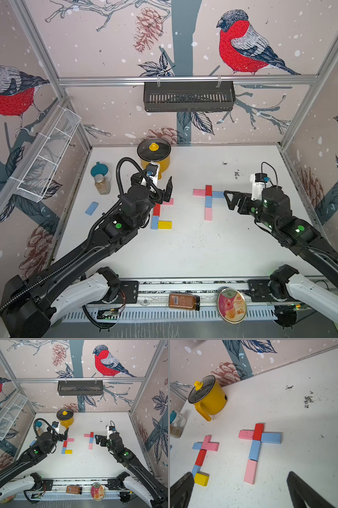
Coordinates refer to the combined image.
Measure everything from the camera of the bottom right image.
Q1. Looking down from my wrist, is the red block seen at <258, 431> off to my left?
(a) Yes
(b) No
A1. b

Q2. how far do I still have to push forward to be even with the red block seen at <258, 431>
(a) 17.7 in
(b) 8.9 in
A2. b

